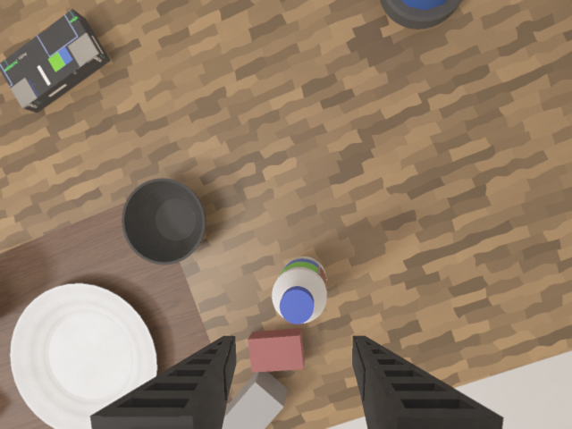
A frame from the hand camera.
Q1. How far away does the bottle located at (300,290) sit from the point where this was shot (cm)? A rough figure will do. Digits only.
A1. 30

Q2. Using depth, how far is the bottle located at (300,290) from the block located at (276,350) (cm)? A rough figure will do. Digits only.
A2. 13

Q3. Report the point-to-point distance between the spot at pixel (191,296) and the box located at (54,62). Report lengths in cm. A rough figure will do. Digits only.
A3. 31

Q4. How far does the camera sit from the plate located at (79,354) (cm)? A rough figure will do. Digits only.
A4. 44

Q5. How far are the plate located at (79,354) and the bowl located at (164,221) from each other (cm)? A rough figure will do. Digits only.
A5. 20

